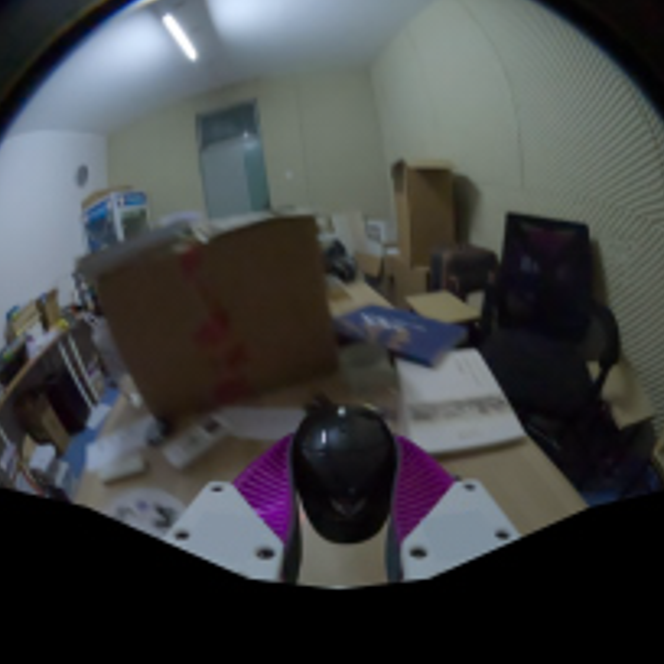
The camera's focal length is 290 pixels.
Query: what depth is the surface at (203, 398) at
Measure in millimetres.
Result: 506
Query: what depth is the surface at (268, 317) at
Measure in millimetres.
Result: 485
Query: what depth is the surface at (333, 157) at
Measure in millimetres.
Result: 3201
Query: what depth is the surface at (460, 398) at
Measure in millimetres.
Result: 422
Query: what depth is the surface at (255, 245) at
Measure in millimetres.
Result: 433
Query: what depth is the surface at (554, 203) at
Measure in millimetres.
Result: 1028
